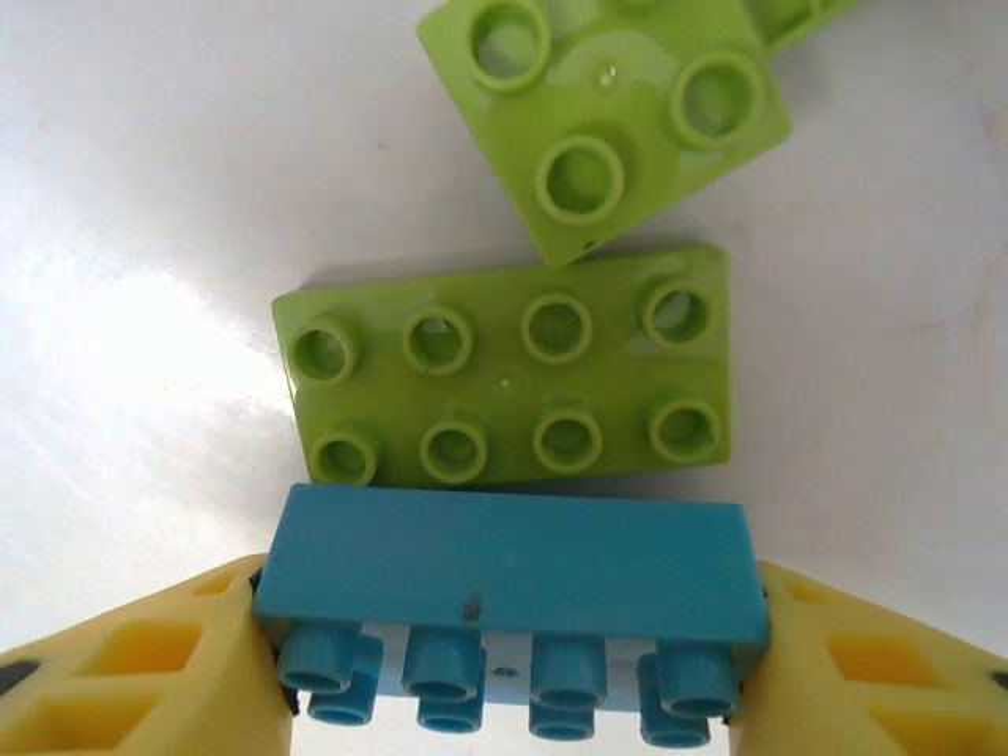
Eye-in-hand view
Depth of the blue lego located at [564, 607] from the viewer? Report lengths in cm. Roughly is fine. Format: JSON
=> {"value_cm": 8}
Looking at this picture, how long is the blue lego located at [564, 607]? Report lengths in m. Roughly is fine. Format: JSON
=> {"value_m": 0.06}
